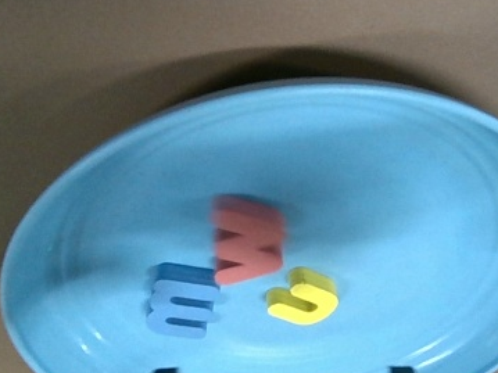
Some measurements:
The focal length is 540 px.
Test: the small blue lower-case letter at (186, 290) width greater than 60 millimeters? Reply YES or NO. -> NO
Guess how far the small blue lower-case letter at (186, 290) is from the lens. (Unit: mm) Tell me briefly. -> Somewhere near 195 millimeters.
